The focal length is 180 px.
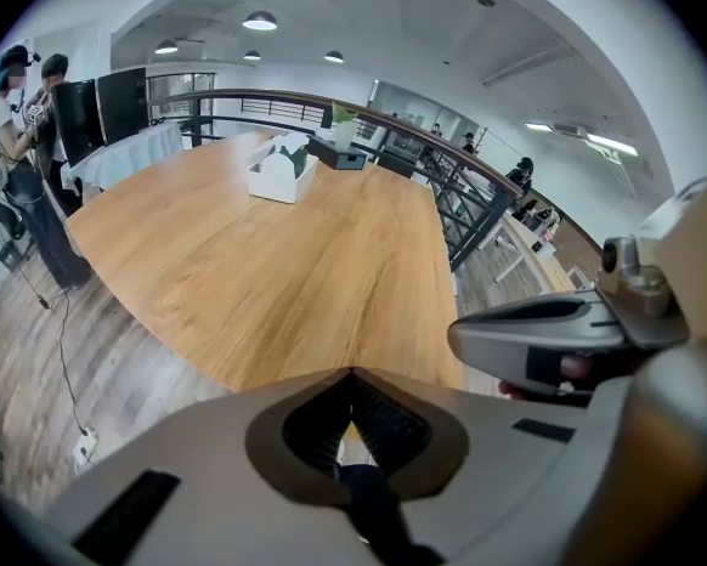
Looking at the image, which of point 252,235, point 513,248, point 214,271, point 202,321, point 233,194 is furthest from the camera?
point 513,248

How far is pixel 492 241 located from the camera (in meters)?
2.928

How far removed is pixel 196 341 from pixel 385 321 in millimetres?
247

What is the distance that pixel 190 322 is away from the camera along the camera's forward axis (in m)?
0.176

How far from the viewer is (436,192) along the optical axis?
2961 millimetres

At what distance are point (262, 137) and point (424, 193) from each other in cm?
81.1

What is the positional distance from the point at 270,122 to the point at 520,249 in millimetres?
2033

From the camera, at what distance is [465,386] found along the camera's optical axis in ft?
3.342

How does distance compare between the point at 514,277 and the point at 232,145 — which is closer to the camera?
the point at 232,145

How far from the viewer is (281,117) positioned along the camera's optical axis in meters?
4.167

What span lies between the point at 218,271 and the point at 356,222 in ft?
0.970

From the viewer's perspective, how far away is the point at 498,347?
7.2cm

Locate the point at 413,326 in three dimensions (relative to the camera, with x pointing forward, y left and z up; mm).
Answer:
(273, -93, -67)

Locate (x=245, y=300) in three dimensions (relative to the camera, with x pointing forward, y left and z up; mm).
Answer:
(219, 140, -23)

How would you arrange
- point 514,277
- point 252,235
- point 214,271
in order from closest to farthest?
1. point 214,271
2. point 252,235
3. point 514,277

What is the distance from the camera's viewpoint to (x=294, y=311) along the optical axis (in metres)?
0.231

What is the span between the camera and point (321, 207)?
0.409 meters

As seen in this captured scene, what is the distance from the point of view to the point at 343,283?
28.5cm

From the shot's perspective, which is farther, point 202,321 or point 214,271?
point 214,271

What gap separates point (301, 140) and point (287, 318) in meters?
0.394

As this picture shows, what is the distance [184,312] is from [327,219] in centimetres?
31.3

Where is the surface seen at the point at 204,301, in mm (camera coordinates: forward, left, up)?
(198, 192, -25)

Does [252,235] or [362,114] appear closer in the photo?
[252,235]
